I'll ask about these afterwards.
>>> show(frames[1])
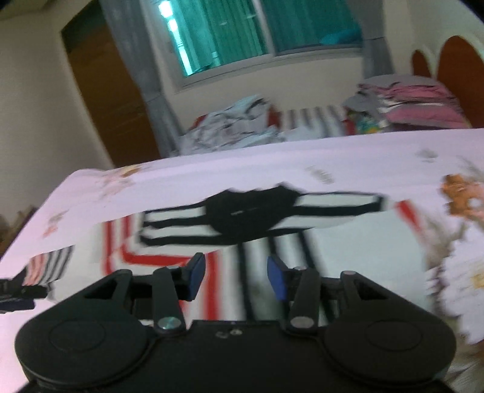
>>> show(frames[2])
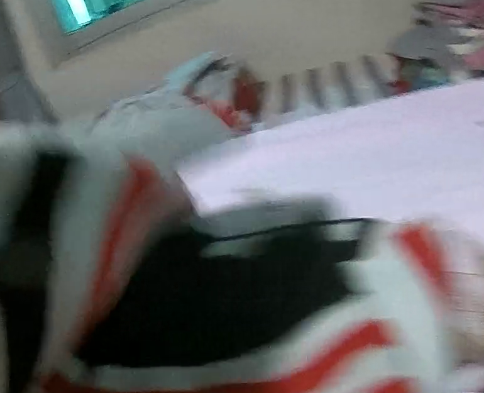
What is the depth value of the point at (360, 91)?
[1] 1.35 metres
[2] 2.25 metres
[1] 1.35 metres
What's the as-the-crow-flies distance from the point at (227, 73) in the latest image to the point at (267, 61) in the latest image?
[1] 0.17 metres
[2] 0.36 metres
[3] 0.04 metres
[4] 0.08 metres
[2] 0.36 metres
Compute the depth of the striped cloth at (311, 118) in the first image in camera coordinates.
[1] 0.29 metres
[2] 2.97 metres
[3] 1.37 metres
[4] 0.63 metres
[3] 1.37 metres
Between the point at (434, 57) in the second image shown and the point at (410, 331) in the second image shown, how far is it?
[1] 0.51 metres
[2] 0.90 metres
[2] 0.90 metres
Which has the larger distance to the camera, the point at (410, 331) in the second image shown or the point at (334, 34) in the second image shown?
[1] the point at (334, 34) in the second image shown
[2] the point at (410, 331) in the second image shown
[1] the point at (334, 34) in the second image shown
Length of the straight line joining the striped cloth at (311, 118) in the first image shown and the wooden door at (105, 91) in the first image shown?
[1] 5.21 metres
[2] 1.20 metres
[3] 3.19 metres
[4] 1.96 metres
[4] 1.96 metres
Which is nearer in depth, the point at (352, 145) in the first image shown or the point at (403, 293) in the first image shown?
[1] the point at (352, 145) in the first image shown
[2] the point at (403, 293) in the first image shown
[2] the point at (403, 293) in the first image shown
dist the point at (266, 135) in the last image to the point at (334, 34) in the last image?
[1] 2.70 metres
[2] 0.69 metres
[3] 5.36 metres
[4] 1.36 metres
[4] 1.36 metres
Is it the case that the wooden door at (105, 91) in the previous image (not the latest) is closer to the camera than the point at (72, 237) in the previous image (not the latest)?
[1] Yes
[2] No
[2] No
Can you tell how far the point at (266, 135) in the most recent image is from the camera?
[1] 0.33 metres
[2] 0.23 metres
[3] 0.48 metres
[3] 0.48 metres
